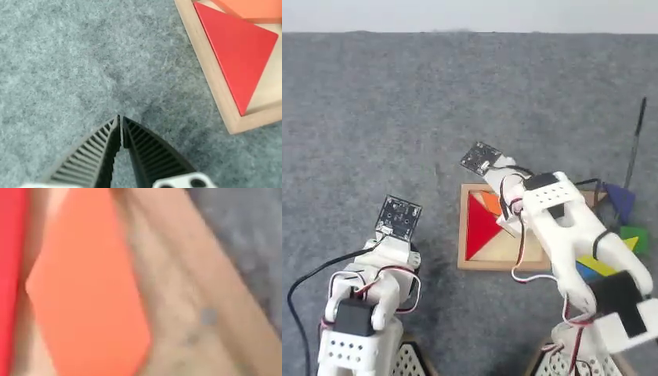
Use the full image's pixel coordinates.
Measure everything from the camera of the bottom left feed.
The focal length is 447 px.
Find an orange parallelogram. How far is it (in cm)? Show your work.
Position in the image: (89, 321)
Opposite edges: (34, 314), (137, 284)
Apparent size = √((137 − 34)² + (314 − 284)²) = 107 px
Actual size ≈ 2.7 cm
Depth = focal length × actual size ÷ apparent size = 447 × 2.7 ÷ 107 = 11.3 cm
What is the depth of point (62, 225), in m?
0.105
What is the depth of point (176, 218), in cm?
10.9
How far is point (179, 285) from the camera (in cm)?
11.8
